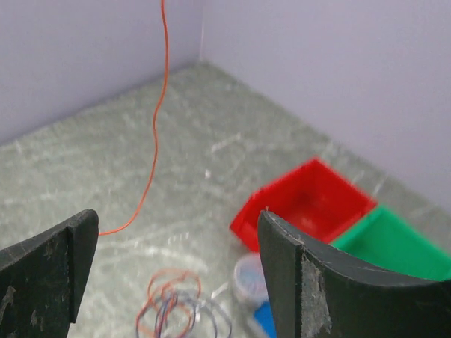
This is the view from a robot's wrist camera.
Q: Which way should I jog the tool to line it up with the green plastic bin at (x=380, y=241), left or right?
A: Right, judging by the image.
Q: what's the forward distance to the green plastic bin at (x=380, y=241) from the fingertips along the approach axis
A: About 0.157 m, forward only.
